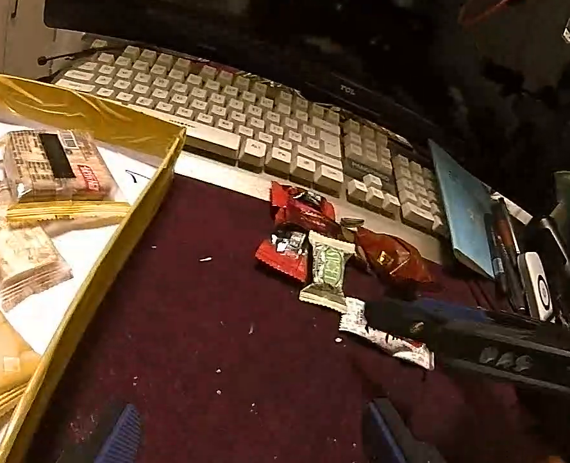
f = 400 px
> Of the point at (458, 444) and the point at (162, 0), which lies nearer to the camera?
The point at (458, 444)
> Of the point at (495, 163) and the point at (270, 263), which lies nearer to the camera?
The point at (270, 263)
> Of the point at (501, 185) and the point at (42, 32), which lies nearer to the camera?
The point at (501, 185)
> depth from camera for the point at (462, 252)
Write numbers in words.
Thirty-seven centimetres
